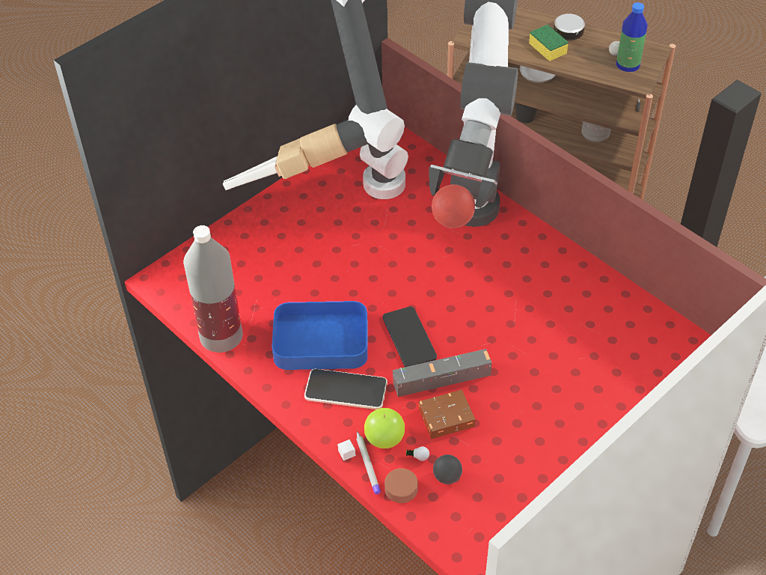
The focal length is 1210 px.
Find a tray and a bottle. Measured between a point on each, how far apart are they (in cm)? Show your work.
Tray: at (320, 335), depth ≈ 246.6 cm
Bottle: at (212, 293), depth ≈ 230.6 cm
Gap in the image plane ≈ 21.6 cm
Depth gap = 246.6 - 230.6 = 16.0 cm
Distance = √(gap in the image plane² + depth gap²) = √(21.6² + 16.0²) = 26.9 cm
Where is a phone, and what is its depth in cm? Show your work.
Location: (409, 336)
Edges: (394, 343), (424, 330)
Apparent size = √((424 - 394)² + (343 - 330)²) = 33 px
True size ≈ 6.9 cm
Depth = focal length × true size / apparent size = 1210 × 6.9 / 33 = 253.0 cm
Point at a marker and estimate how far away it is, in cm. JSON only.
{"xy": [368, 464], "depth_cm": 225.5}
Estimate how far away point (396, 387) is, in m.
2.35
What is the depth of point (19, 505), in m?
3.26
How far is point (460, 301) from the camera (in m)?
2.52
